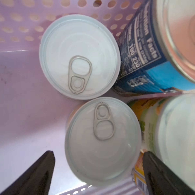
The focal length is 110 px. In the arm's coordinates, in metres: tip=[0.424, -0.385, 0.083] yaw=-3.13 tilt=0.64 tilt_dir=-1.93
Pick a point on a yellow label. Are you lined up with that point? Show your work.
Yellow label: pixel (148, 122)
Where the gripper would land if lowered straight down: (96, 155)
Offset right in the image ≈ 0.051 m
Offset up in the image ≈ 0.027 m
Image right, in the arm's axes = (cos(yaw), sin(yaw)) = (cos(-3.13), sin(-3.13)) = (-1.000, -0.012)
Image up, in the arm's axes = (-sin(yaw), cos(yaw)) = (0.012, -1.000)
Move = offset right × image right + offset up × image up = 0.051 × (-1.000, -0.012) + 0.027 × (0.012, -1.000) = (-0.051, -0.028) m
New position = tip + move = (0.424, -0.385) + (-0.051, -0.028) = (0.373, -0.413) m
Distance to move = √((-0.051)² + (-0.028)²) = 0.058 m
Lined up (within 0.02 m)? 0.058 ≥ 0.02, so no
